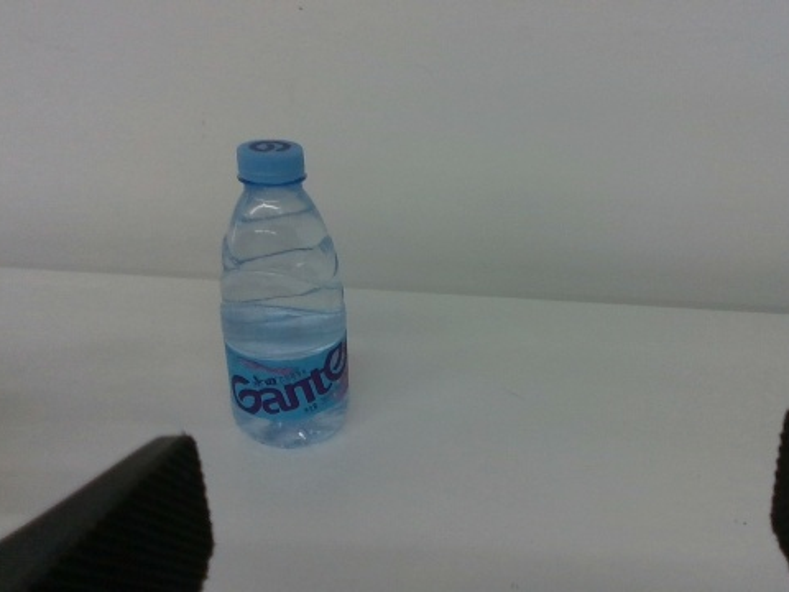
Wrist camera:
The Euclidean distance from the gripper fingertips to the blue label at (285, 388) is 305 millimetres.
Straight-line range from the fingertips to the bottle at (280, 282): 289 millimetres.
